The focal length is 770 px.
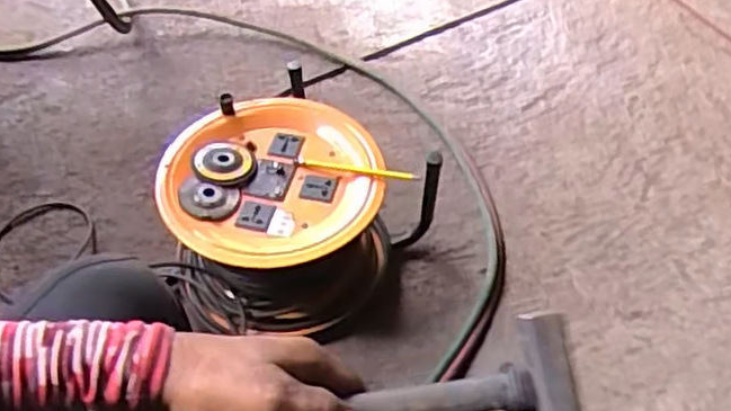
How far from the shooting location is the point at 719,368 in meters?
1.011

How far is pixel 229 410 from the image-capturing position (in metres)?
0.394

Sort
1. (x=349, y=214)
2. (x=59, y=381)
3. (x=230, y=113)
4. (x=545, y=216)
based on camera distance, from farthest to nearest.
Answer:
1. (x=545, y=216)
2. (x=230, y=113)
3. (x=349, y=214)
4. (x=59, y=381)

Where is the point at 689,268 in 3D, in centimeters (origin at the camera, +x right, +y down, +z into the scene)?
(44.9, 8.8, 112.3)

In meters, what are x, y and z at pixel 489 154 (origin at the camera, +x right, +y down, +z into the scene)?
(0.198, -0.082, 1.270)

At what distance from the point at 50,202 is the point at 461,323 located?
0.685 metres

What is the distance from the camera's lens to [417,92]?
1.368m

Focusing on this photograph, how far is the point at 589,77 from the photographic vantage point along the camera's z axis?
4.548 ft

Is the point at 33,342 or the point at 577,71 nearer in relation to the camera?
the point at 33,342

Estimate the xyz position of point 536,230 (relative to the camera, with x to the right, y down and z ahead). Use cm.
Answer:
(25.0, 3.7, 116.4)

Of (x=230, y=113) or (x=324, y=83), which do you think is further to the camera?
(x=324, y=83)

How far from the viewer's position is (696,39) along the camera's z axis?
1.445 metres

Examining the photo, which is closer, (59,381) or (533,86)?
(59,381)

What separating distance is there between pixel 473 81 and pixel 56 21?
885 mm

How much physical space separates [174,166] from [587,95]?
73.6cm

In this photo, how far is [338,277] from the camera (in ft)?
3.425

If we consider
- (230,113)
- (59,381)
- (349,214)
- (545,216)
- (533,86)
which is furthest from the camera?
(533,86)

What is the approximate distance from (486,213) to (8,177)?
799 millimetres

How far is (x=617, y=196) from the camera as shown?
1216 mm

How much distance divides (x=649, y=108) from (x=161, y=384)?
3.727 ft

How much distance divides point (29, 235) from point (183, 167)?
352mm

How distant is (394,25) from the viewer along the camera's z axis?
4.987 ft

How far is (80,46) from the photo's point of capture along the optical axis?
150.6 cm
